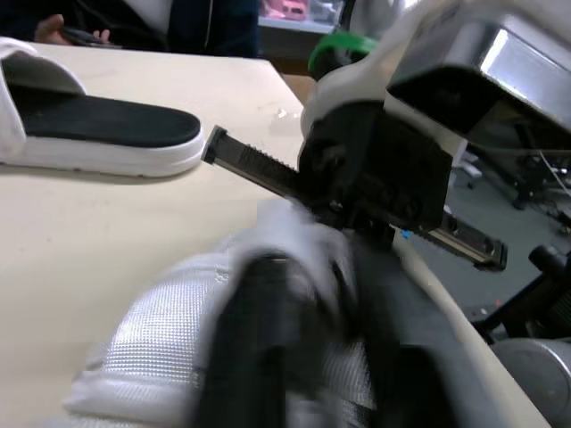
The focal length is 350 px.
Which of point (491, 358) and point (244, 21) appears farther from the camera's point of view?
point (244, 21)

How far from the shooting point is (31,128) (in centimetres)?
23.6

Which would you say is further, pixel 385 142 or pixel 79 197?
pixel 79 197

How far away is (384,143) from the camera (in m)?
0.109

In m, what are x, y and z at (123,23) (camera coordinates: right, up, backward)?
(-0.386, 0.452, -0.820)

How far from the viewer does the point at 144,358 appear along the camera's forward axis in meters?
0.081

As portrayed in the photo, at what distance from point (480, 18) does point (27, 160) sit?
27.5cm

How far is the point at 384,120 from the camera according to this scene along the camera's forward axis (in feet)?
0.367

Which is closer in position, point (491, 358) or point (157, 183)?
point (491, 358)

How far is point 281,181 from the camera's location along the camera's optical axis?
13.4 cm

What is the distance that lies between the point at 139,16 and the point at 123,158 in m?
0.741

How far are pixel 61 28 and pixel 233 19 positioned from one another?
1.260 ft

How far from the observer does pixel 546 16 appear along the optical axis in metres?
0.072

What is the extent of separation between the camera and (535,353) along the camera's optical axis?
0.303 m

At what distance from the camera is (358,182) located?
10.0 cm

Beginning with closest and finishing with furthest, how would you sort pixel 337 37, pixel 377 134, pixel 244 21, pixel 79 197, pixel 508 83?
pixel 508 83, pixel 377 134, pixel 337 37, pixel 79 197, pixel 244 21

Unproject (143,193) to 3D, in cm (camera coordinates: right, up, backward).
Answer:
(-10.0, 1.5, -24.3)

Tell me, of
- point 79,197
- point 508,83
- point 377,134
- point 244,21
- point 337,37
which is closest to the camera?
point 508,83

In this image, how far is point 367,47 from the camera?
14.5cm

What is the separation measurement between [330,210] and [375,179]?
0.056ft

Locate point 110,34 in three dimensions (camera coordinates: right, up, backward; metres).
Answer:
(-0.421, 0.429, -0.825)

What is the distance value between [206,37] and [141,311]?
861 mm

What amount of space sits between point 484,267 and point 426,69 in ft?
0.315
